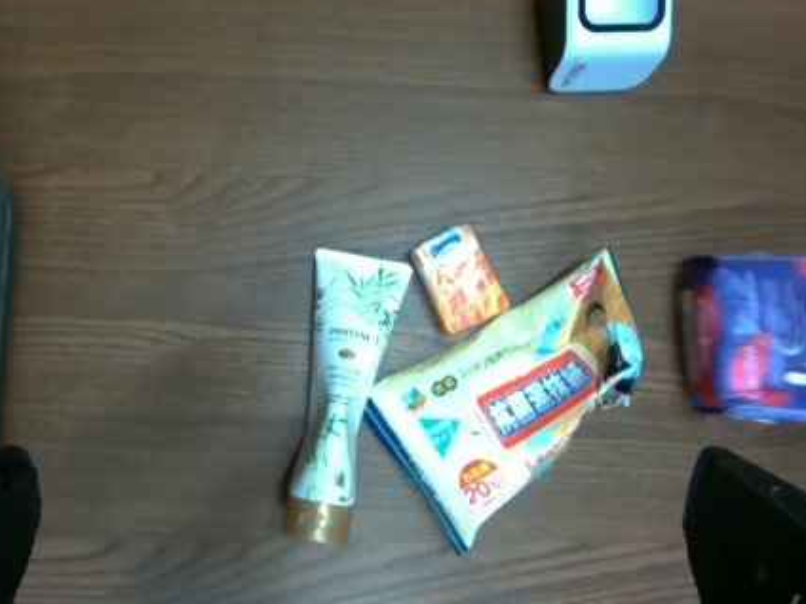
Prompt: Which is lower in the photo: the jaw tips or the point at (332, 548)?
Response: The point at (332, 548) is lower in the photo.

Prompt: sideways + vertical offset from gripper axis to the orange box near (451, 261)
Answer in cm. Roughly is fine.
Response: The gripper should go 8 cm right and 14 cm down.

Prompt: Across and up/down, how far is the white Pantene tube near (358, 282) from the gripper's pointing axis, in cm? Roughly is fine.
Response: Go 1 cm right and 15 cm down.

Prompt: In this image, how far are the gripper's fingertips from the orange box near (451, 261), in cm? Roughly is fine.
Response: Estimated at 40 cm.

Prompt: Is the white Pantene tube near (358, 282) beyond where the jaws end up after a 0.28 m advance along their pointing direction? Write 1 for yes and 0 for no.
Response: 1

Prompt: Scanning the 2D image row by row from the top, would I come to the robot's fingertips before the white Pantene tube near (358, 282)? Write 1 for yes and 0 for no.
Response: 0.

